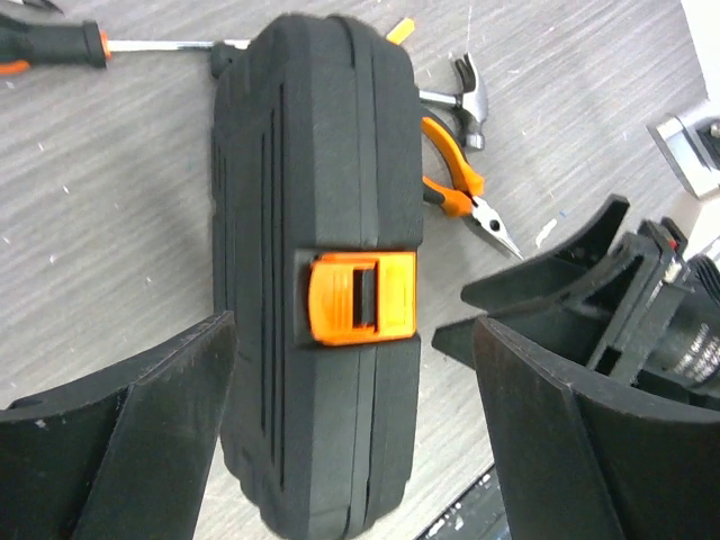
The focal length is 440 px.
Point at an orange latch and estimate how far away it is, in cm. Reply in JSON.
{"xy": [363, 293], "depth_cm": 18.5}
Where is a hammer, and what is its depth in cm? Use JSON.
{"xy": [468, 104], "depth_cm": 34.9}
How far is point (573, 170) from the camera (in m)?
0.419
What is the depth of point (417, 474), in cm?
37.6
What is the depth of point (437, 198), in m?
0.344
